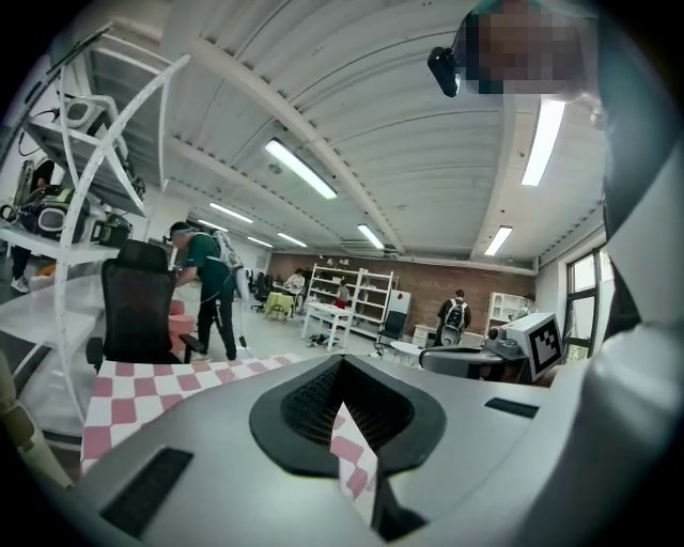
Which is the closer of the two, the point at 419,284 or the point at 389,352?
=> the point at 389,352
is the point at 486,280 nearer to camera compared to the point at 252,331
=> no
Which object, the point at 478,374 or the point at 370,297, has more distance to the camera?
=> the point at 370,297
